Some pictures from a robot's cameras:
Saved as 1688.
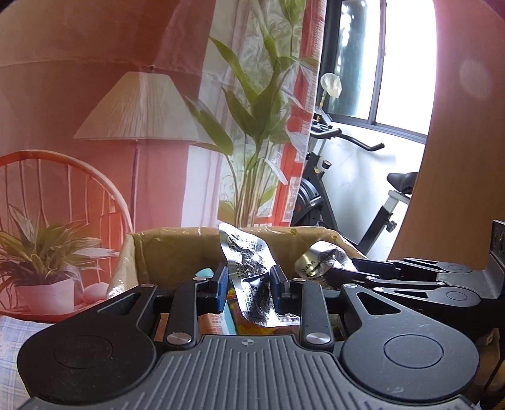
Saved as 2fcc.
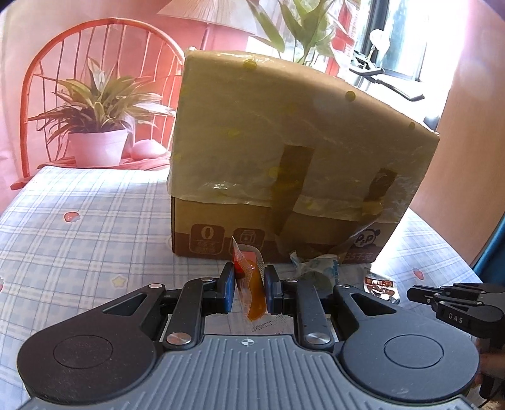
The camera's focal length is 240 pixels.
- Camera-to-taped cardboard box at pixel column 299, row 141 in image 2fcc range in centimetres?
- 19.7 centimeters
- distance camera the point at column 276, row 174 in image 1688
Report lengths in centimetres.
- 63.2 centimeters
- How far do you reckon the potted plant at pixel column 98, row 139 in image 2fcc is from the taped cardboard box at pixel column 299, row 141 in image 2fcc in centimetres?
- 44.8 centimeters
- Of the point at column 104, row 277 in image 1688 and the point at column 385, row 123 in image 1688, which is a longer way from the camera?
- the point at column 385, row 123 in image 1688
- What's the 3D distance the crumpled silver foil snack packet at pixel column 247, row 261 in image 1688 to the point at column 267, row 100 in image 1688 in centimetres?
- 47.6 centimeters
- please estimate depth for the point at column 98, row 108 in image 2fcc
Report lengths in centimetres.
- 38.8 centimeters
